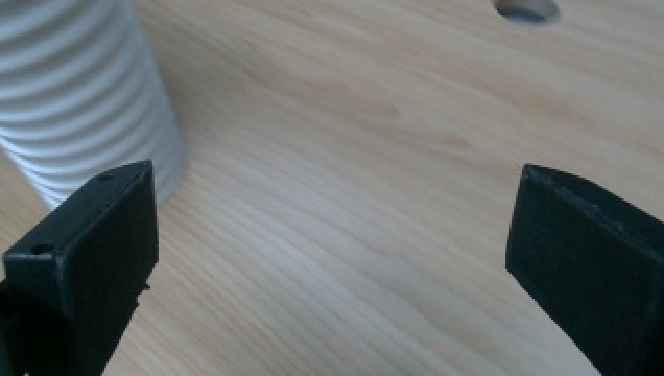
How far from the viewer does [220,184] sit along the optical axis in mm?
271

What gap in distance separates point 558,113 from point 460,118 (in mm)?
63

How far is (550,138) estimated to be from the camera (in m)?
0.294

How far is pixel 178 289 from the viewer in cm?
23.1

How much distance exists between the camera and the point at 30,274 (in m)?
0.057

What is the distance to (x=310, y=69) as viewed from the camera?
333 millimetres

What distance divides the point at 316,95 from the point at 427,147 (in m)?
0.085

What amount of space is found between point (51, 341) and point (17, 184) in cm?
26.3

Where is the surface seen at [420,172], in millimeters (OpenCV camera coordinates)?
(52, -10, 278)

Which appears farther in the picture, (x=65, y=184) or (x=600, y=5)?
(x=600, y=5)

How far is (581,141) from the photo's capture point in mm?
294

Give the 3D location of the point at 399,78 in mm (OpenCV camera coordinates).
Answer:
(48, -79, 327)

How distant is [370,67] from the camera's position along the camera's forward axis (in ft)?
1.098

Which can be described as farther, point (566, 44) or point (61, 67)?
point (566, 44)

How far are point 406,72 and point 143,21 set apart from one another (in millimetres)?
227

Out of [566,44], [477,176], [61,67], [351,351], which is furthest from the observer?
[566,44]

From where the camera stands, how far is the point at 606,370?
74 millimetres

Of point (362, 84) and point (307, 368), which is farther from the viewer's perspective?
point (362, 84)

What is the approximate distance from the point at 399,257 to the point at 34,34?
7.70 inches

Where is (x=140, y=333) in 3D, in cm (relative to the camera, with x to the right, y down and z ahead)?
(-9.4, 7.1, 21.8)

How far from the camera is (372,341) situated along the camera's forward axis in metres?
0.219

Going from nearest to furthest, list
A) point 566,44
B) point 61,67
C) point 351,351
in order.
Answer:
point 61,67, point 351,351, point 566,44

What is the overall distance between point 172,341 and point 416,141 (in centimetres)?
18.4
